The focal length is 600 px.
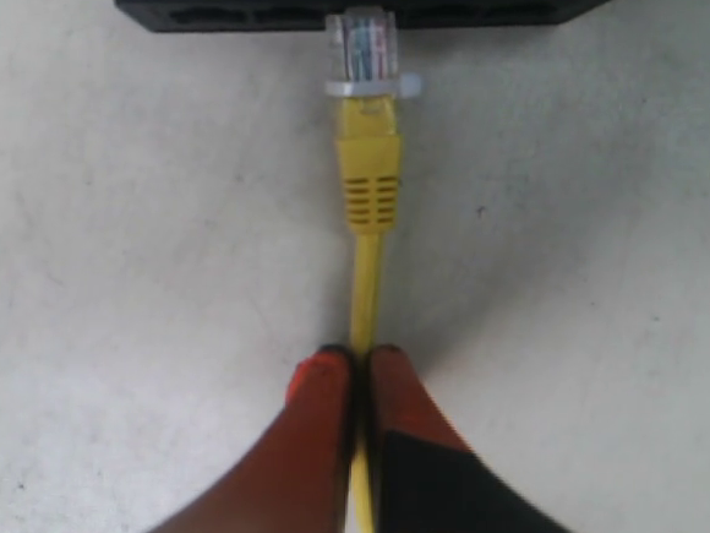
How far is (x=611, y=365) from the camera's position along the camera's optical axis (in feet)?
0.443

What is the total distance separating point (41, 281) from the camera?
12.2 centimetres

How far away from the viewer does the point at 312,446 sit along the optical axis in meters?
0.081

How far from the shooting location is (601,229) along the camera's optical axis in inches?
5.09

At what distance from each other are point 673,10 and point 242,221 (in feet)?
0.323

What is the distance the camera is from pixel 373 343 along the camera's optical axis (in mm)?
127

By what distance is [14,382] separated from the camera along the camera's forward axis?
0.125m

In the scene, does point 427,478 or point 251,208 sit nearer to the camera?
point 427,478

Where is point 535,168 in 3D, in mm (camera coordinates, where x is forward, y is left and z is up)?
(126, -38, 21)

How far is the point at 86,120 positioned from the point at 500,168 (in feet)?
0.274

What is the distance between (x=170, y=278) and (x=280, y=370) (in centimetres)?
3.0

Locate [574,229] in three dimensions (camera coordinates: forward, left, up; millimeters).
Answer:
(129, -47, 8)

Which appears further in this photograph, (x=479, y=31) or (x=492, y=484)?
(x=479, y=31)

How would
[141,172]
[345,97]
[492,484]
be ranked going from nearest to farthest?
[492,484] → [345,97] → [141,172]

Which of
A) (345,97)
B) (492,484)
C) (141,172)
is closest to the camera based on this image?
(492,484)

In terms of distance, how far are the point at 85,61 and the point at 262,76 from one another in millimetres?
34

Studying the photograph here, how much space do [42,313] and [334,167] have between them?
2.58 inches

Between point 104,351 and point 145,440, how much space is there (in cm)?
2.1

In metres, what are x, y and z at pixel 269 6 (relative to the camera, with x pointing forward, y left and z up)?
(0.094, 0.014, 0.041)

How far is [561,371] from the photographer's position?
5.29 inches

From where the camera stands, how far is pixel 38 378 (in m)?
0.125

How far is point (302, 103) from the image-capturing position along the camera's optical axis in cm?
11.9

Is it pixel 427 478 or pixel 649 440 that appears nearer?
pixel 427 478
